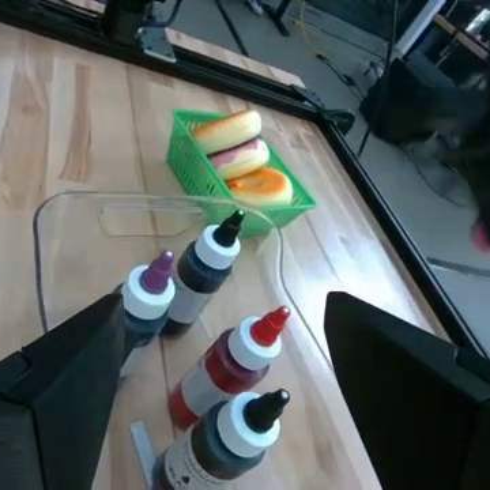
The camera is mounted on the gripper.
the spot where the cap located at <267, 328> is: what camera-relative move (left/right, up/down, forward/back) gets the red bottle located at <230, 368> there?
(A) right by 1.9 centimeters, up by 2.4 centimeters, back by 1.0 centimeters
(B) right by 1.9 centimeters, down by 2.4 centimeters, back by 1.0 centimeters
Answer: (A) right by 1.9 centimeters, up by 2.4 centimeters, back by 1.0 centimeters
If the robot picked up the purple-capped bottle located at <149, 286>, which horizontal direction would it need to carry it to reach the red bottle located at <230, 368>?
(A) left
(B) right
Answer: (B) right
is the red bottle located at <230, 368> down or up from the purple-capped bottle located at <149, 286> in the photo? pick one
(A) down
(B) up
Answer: (A) down
